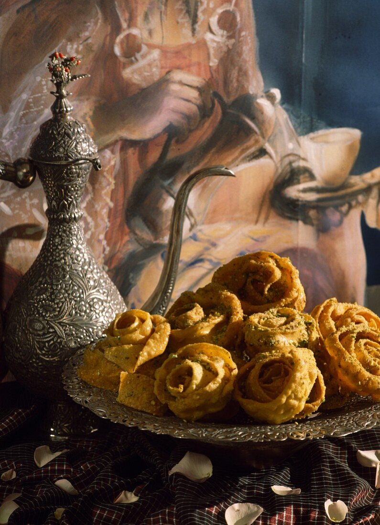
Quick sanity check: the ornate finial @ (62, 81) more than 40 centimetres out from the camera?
Yep.
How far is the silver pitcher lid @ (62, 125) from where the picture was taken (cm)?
76.9 centimetres.
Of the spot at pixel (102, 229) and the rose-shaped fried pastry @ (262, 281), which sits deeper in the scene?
The spot at pixel (102, 229).
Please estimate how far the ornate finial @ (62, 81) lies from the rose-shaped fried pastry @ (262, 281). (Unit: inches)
8.8 inches.
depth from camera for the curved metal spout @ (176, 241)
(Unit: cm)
82.8 centimetres.
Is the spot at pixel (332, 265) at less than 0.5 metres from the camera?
Nope.
